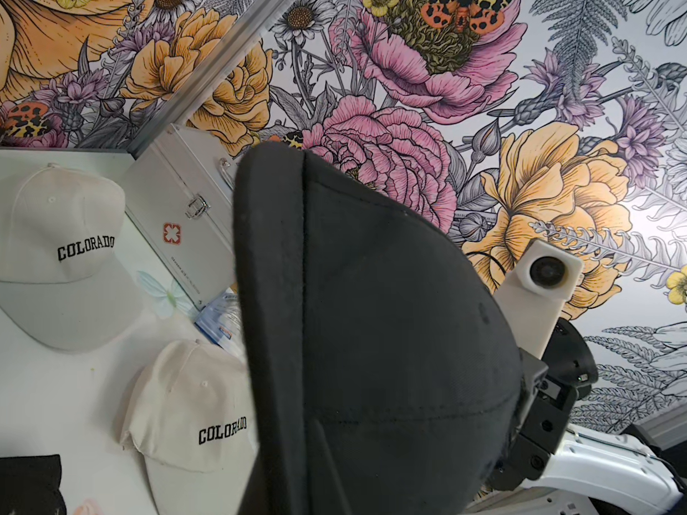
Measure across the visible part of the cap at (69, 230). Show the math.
Real size ≈ 19.2 cm
Edge pixels: (5, 311), (110, 180)
Apparent size = √((110 - 5)² + (311 - 180)²) = 168 px
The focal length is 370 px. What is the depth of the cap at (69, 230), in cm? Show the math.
Distance from the camera = focal length · real size / apparent size = 370 · 19.2 / 168 = 42.3 cm
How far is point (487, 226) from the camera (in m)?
0.707
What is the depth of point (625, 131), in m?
0.632
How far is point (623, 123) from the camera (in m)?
0.631
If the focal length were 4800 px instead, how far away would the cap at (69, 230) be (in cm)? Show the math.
Distance from the camera = focal length · real size / apparent size = 4800 · 19.2 / 168 = 548.6 cm
